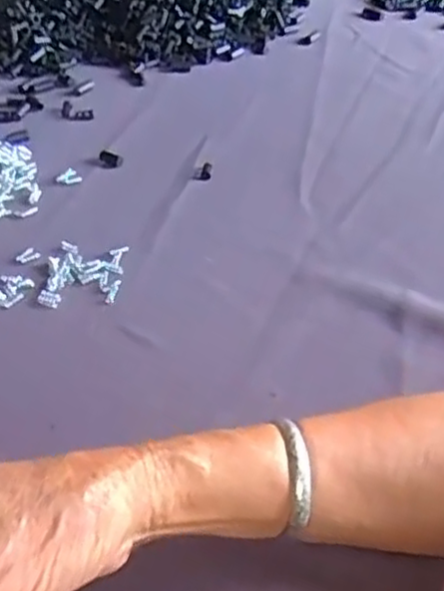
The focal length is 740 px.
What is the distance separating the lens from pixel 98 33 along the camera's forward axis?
746 mm

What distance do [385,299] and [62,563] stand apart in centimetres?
29.1

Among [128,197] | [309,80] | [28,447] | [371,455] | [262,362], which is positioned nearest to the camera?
[371,455]

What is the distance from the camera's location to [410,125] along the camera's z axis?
2.171 feet

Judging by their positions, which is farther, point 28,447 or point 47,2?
point 47,2

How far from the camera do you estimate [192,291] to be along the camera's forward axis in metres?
0.507

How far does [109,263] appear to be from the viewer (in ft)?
1.697

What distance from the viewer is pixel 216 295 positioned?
50.3cm

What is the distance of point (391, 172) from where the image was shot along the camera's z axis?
603 mm

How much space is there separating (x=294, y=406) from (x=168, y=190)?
0.231 metres

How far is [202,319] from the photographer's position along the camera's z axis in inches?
19.11

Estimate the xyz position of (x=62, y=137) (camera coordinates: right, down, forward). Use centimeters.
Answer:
(-13.2, -13.2, 63.3)

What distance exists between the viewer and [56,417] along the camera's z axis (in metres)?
0.425

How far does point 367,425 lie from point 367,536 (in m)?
0.051

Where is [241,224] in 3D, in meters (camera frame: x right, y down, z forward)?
(0.015, -0.052, 0.551)

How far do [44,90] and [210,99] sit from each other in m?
0.150

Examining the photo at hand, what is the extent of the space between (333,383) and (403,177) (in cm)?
23.1

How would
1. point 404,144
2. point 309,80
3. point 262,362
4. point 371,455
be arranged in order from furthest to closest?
point 309,80 > point 404,144 > point 262,362 > point 371,455

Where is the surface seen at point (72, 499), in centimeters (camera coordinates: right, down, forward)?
(-5.6, 7.7, 27.9)

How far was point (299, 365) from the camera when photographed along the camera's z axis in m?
0.450

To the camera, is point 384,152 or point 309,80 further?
point 309,80

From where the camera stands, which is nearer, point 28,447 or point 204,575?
point 204,575

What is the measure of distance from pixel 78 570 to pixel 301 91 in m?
0.534
